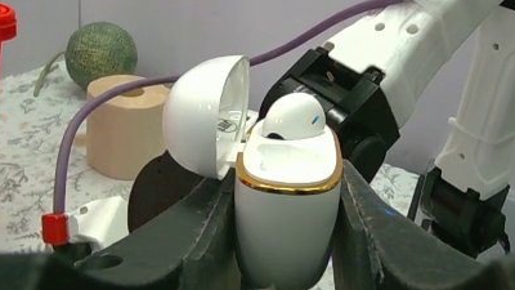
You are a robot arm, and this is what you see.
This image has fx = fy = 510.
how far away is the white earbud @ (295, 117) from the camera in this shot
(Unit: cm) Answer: 12.5cm
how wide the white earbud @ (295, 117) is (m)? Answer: 0.015m
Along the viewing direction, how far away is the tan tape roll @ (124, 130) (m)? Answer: 0.636m
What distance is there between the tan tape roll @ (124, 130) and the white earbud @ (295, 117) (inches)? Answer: 21.8in
